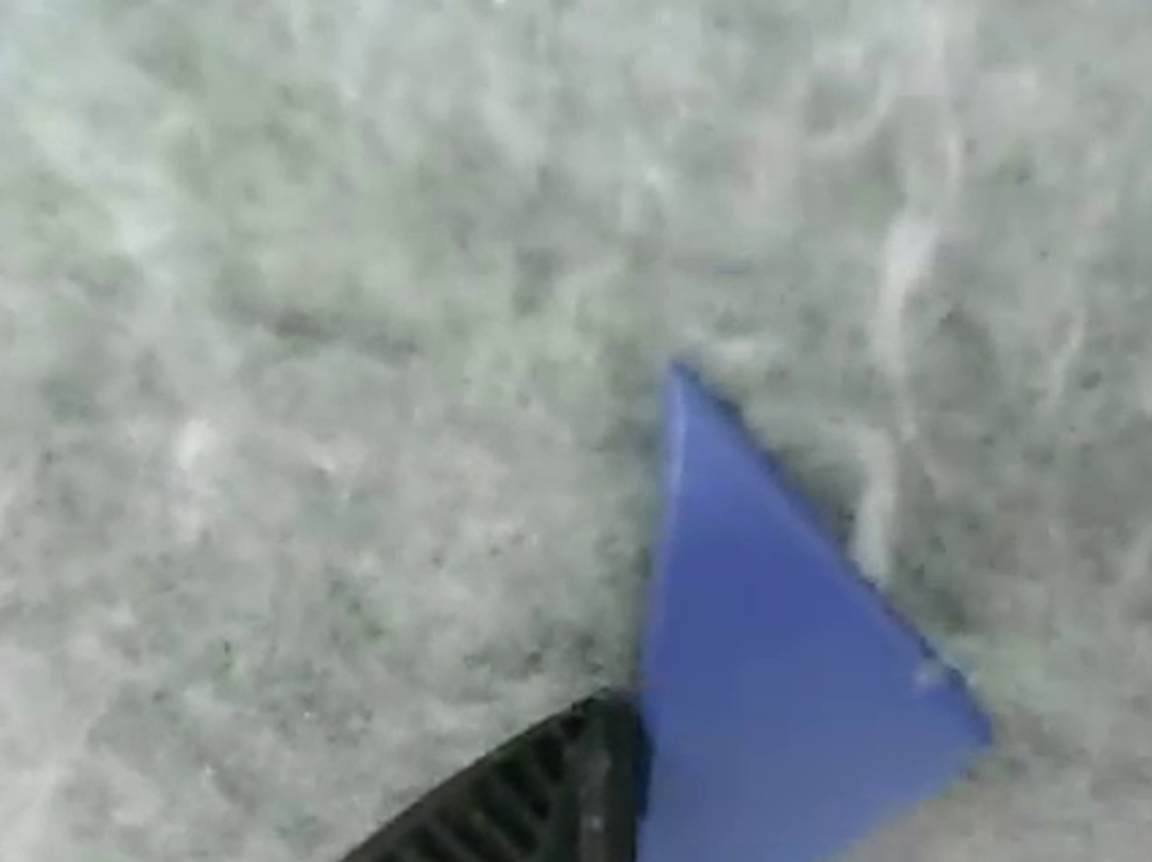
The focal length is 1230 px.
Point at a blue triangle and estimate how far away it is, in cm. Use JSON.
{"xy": [771, 679], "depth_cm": 11.6}
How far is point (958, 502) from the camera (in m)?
0.117
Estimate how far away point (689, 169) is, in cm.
10.6
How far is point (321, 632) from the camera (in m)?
0.119
